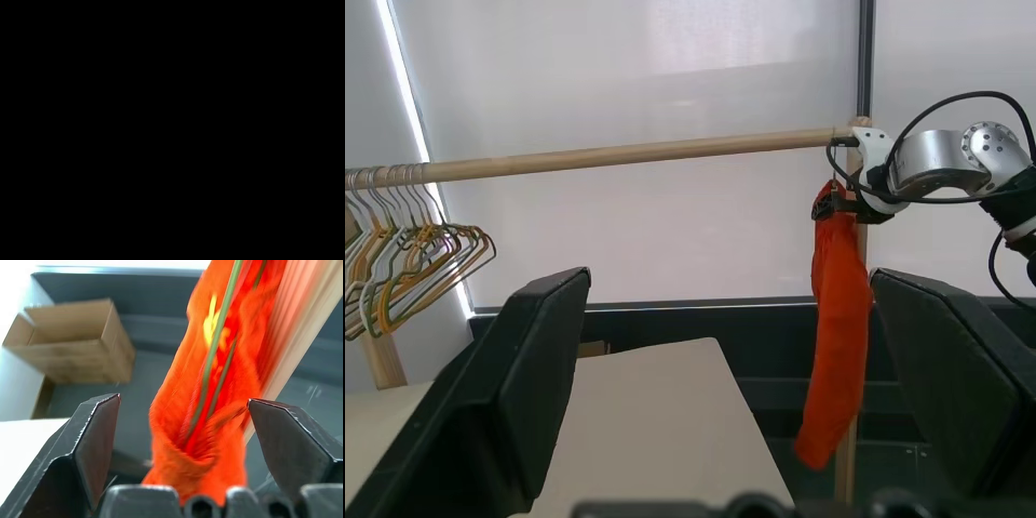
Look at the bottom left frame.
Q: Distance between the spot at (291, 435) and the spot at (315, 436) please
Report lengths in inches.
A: roughly 0.3 inches
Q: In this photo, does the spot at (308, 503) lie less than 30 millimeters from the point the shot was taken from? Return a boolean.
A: False
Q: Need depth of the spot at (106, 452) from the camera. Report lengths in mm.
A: 80 millimeters.
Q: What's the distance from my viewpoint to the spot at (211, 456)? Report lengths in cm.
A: Approximately 9.9 centimeters.
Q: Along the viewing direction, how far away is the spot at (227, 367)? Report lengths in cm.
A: The camera is 12.4 centimeters from the spot at (227, 367).
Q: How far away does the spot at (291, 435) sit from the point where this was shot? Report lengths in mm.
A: Somewhere near 73 millimeters.
